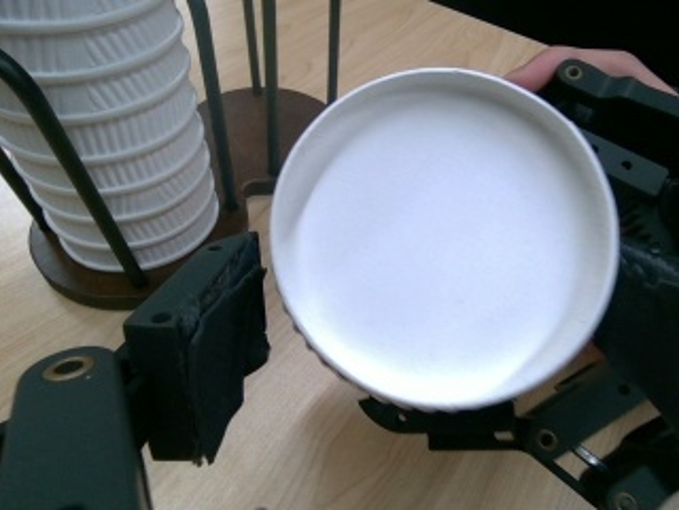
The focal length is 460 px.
1. gripper aperture needed for the paper cup located at (444,228)? Give it in centimetres.
5.9 cm
